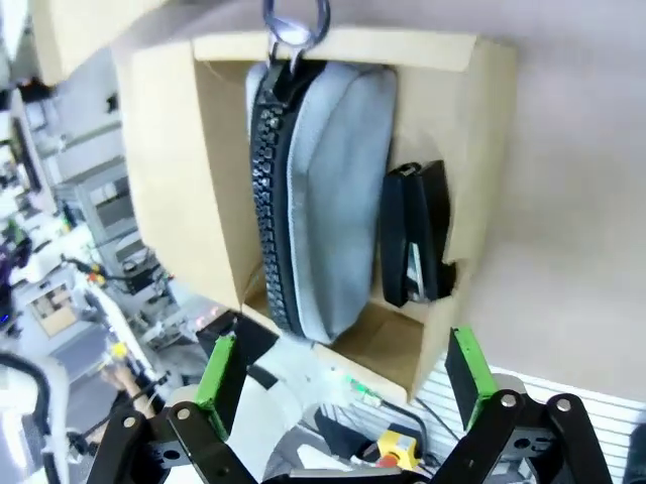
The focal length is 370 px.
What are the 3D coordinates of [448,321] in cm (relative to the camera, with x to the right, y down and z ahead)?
(8.0, 4.6, 22.3)

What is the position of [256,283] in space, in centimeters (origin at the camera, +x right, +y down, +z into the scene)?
(-6.3, 3.3, 34.2)

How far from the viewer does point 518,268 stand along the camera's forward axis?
23.9cm

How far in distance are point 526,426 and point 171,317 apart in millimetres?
2130

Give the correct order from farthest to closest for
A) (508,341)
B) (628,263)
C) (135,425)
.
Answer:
(508,341)
(628,263)
(135,425)

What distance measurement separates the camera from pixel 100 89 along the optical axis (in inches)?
85.10

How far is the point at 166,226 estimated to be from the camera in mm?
356

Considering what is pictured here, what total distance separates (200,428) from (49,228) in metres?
2.59

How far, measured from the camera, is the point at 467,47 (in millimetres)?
121

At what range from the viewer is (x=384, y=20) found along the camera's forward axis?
208 millimetres

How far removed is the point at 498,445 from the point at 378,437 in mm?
779

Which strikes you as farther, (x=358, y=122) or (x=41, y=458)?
(x=41, y=458)

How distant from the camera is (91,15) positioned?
0.23m

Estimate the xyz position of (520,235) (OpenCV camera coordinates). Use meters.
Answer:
(0.134, -0.009, 0.227)

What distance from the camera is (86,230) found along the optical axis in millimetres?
1552

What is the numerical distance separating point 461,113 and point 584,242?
13.6 centimetres

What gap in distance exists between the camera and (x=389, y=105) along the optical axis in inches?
8.74

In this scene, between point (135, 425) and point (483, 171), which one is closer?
point (135, 425)

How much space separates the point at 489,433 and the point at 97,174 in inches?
76.52

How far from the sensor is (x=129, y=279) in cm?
169.6

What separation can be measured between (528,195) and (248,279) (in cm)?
24.5

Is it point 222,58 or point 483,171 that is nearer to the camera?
point 483,171

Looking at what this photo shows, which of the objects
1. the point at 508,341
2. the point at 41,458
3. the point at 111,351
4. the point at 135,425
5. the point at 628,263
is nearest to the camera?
the point at 135,425
